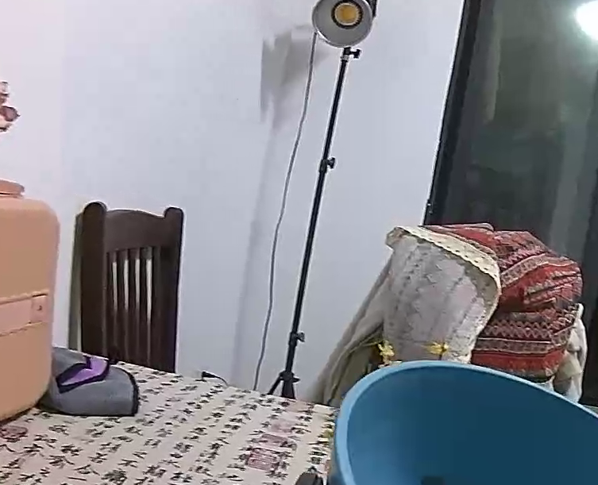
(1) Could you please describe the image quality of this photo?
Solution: Slightly soft and grainy
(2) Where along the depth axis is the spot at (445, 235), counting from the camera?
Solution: Roughly 54.8 inches
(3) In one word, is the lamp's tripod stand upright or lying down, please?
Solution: Upright
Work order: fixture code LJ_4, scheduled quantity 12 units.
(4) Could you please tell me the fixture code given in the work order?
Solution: The fixture code in the work order is LJ_4.
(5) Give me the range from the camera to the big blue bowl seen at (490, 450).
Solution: Roughly 8.4 inches
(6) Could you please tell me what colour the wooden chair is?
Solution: The wooden chair is dark brown.
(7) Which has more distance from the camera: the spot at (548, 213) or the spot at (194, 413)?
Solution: The spot at (548, 213)
